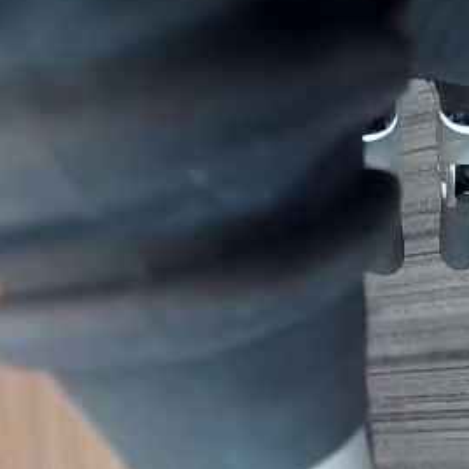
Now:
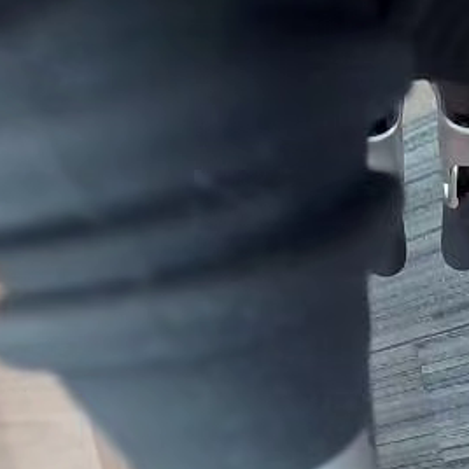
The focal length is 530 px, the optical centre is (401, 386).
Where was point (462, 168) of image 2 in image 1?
on the gripper
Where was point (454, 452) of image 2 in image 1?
hidden
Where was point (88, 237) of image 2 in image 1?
on the gripper
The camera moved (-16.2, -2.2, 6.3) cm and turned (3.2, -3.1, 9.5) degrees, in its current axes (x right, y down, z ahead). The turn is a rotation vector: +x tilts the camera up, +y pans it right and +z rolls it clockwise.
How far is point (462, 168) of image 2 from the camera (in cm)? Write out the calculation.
In image 1: it moves with the camera, so can't triangulate
Depth by eye ~ 16.9 cm
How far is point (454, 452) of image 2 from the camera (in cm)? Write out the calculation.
In image 1: hidden, so can't triangulate
Depth by eye ~ 62.0 cm
